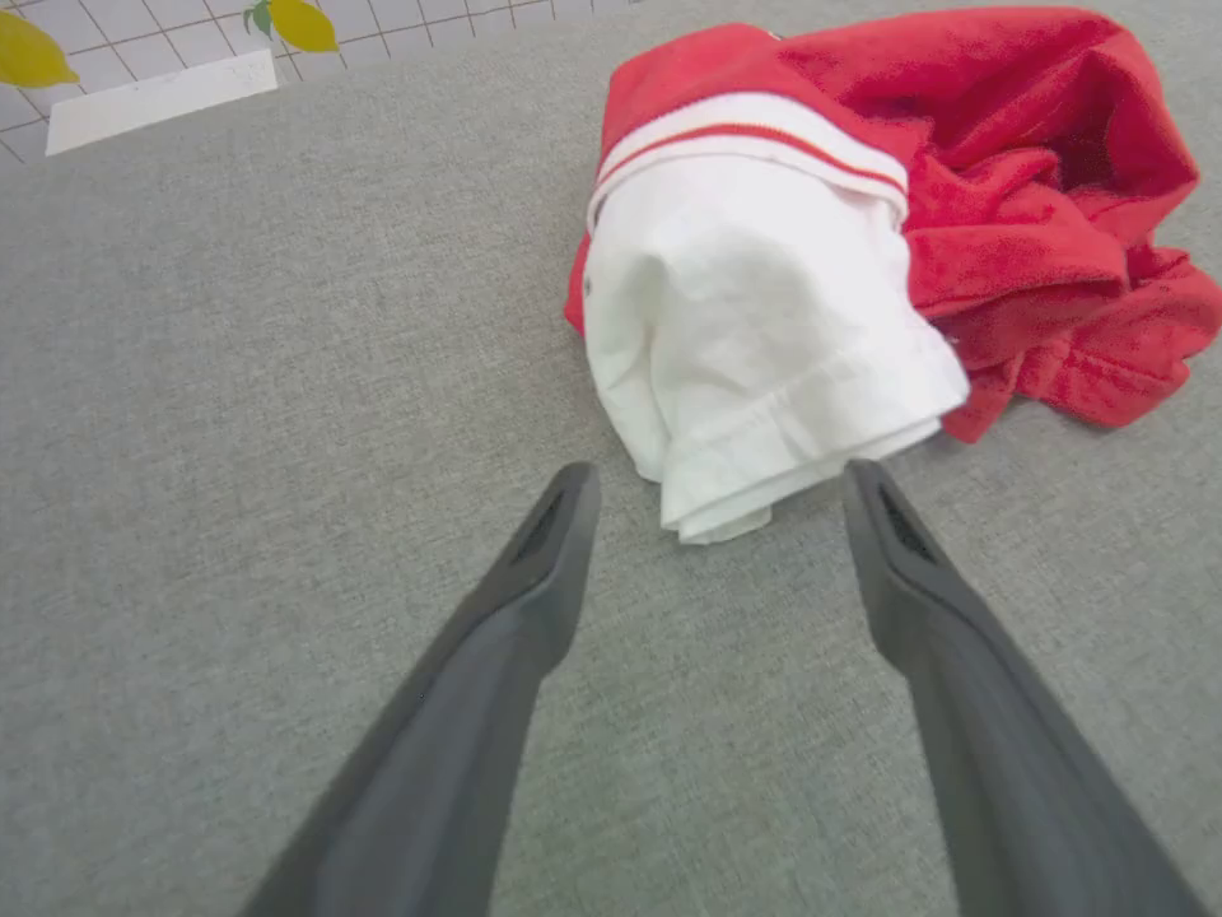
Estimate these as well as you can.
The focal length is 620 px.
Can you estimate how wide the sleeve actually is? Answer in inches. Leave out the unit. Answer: 3.0
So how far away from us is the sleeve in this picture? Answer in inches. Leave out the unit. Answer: 4.8
